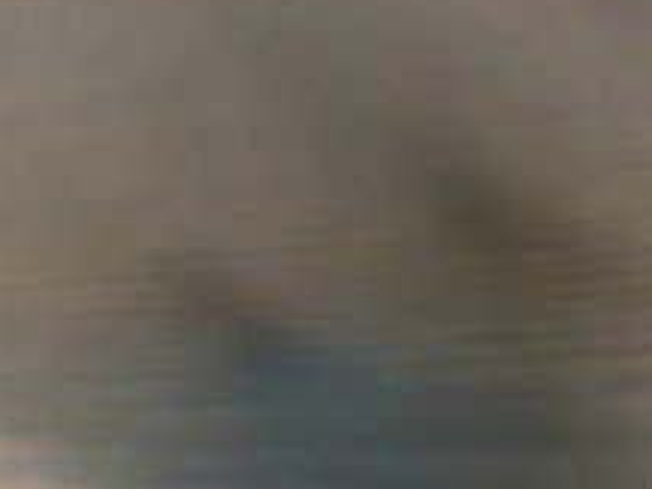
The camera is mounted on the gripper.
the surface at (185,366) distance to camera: 27 cm
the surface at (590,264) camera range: 29 cm
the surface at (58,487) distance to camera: 25 cm
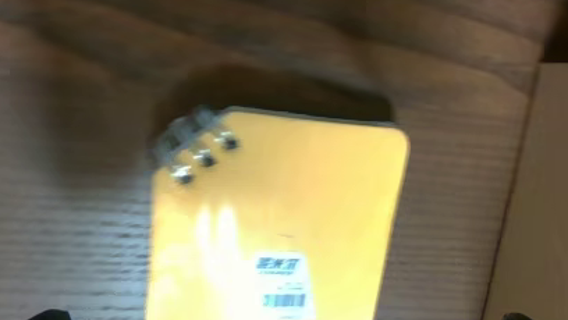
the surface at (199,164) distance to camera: 13 cm
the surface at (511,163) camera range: 17 cm
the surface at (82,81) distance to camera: 14 cm
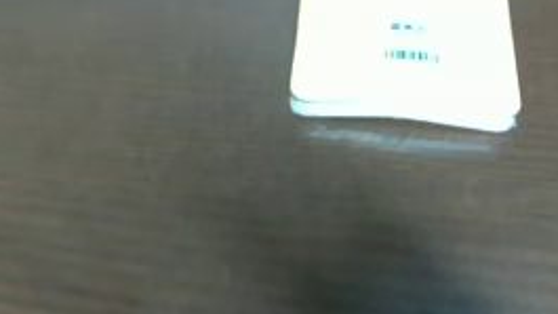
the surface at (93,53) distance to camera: 26 cm
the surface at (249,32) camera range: 27 cm
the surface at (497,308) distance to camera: 21 cm
